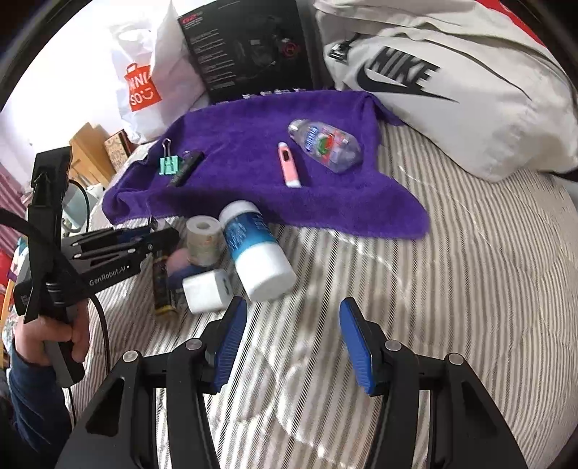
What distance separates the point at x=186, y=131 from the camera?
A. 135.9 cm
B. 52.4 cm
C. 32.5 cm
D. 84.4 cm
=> C
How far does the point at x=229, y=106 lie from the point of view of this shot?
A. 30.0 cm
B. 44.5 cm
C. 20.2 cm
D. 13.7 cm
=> A
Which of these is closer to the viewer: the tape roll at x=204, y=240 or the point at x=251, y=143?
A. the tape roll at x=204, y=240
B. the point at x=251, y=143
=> A
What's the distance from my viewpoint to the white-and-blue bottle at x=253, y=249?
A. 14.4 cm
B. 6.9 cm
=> A
